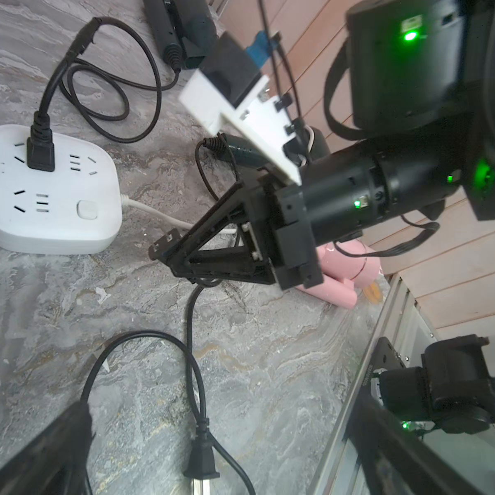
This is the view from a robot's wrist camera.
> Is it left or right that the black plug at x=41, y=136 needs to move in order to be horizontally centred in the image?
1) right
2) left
1) right
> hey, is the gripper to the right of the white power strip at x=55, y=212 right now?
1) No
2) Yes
2) Yes
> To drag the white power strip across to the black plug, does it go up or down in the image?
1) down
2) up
2) up
